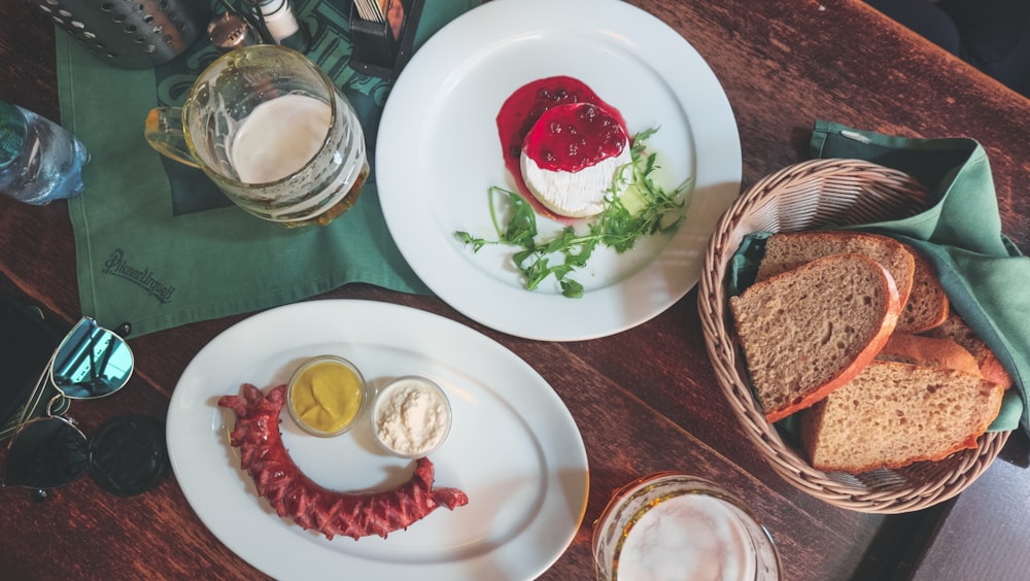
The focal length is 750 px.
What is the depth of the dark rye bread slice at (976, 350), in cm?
51.3
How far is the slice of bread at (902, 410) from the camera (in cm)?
51.0
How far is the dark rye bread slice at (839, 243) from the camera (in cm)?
52.1
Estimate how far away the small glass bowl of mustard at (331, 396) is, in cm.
53.7
